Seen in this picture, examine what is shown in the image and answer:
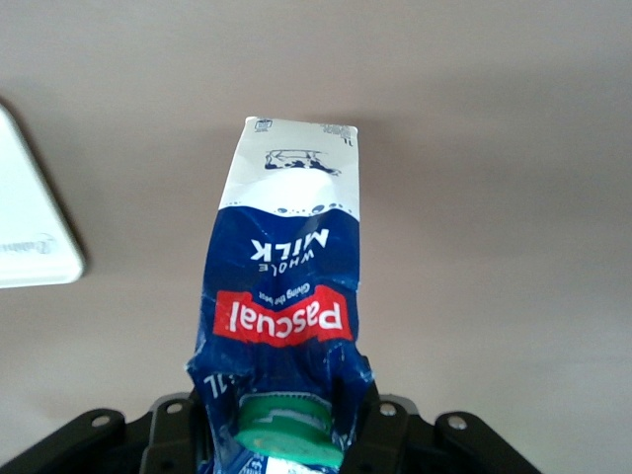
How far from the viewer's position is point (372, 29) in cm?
30.8

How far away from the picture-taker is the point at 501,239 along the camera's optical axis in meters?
0.393

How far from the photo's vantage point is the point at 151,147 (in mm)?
374

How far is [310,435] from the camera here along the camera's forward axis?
115 millimetres

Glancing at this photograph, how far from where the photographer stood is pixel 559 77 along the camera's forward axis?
1.034 feet

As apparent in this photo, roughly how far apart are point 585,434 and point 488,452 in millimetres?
598

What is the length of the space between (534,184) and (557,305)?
0.159 metres

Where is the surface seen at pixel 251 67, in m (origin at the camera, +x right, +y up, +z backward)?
(-0.058, 0.148, -0.330)

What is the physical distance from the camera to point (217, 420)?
118 millimetres

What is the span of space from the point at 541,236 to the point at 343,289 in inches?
13.14

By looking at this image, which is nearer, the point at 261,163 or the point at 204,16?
the point at 261,163

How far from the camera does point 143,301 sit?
475mm

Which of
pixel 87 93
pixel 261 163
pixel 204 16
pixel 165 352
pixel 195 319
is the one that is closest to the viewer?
pixel 261 163

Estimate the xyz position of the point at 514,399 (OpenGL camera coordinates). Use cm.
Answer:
(26.6, -21.8, -51.2)

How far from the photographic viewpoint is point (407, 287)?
434 millimetres

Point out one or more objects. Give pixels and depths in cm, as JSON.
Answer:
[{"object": "cap", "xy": [287, 428], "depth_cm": 11.4}]

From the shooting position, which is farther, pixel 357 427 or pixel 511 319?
pixel 511 319
